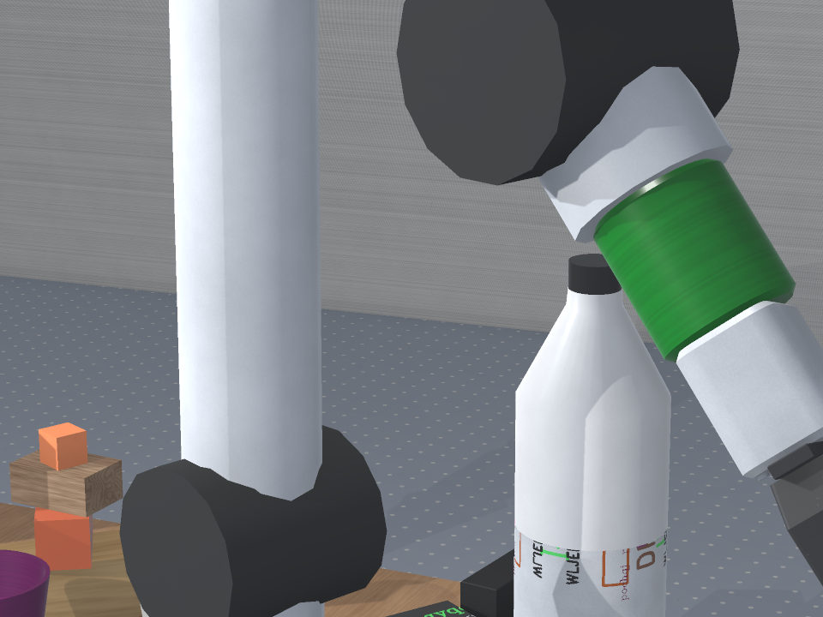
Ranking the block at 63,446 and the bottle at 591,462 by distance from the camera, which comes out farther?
the block

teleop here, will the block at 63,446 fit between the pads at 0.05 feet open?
no

